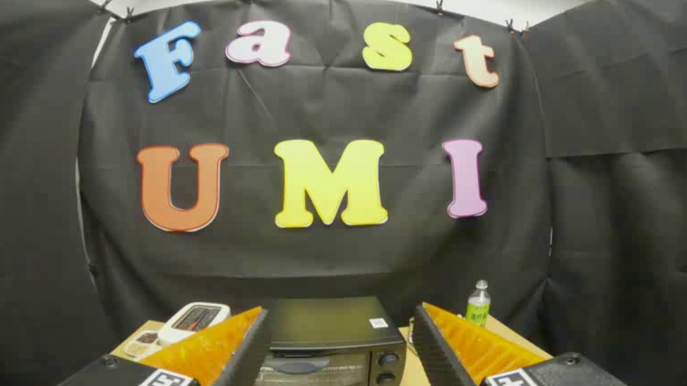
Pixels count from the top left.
What is the direct line distance between the point located at (193,319) and the point at (553,31)? Answer: 1722 mm
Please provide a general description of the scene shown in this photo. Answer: The photo shows a tabletop workspace in front of a black cloth backdrop decorated with large, colorful letters. A dark countertop oven stands on the table between a white object and a bottle. Two gripper fingers with orange inner surfaces extend into the view from the bottom.
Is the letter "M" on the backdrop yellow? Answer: Yes, it is yellow.
The point located at (193,319) closer than 300 mm to the lens? (yes/no) Answer: No
Which of the bottle located at (478,304) and the black toaster oven located at (329,346) is at the greater distance from the camera? Answer: The bottle
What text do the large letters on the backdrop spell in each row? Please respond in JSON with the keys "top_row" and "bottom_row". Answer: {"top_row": "Fast", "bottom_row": "UMI"}
Roughly how far is the bottle located at (478,304) from the black toaster oven located at (329,346) in the actual scene? Answer: 409 mm
